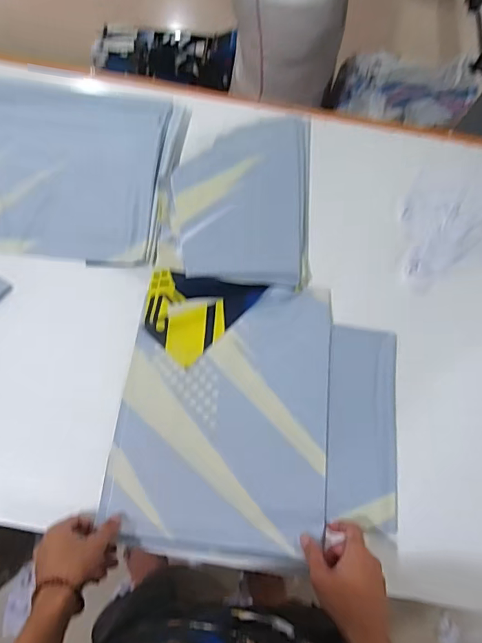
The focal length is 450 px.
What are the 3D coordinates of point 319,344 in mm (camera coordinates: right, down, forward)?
(117, 36, 702)

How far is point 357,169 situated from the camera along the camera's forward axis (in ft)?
2.644

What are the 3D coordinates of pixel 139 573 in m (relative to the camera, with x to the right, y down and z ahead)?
(-0.283, 0.700, 1.246)

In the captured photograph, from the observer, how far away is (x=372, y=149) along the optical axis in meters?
0.832

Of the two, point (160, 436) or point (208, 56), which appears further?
point (208, 56)

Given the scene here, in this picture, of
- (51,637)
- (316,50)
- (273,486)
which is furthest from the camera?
(316,50)

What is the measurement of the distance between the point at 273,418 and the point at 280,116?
21.65 inches

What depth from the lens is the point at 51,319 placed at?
2.391 feet

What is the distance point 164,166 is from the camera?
0.758 metres

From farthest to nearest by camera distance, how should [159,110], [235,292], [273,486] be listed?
[159,110] → [235,292] → [273,486]

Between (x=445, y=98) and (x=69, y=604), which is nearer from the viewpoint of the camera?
(x=69, y=604)

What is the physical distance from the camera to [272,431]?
25.83 inches

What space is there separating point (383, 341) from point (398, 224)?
0.708ft

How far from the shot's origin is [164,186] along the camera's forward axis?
0.741 meters

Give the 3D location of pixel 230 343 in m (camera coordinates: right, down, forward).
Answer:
(-0.017, 0.033, 0.680)

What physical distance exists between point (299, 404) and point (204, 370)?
148mm

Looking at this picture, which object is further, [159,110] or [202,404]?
[159,110]

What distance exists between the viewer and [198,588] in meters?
1.264

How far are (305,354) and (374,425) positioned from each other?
0.139m

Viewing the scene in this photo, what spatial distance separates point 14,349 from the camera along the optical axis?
714 millimetres

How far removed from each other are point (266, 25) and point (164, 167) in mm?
753

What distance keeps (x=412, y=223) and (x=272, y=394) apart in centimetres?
38.5

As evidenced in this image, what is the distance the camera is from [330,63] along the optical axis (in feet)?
4.508
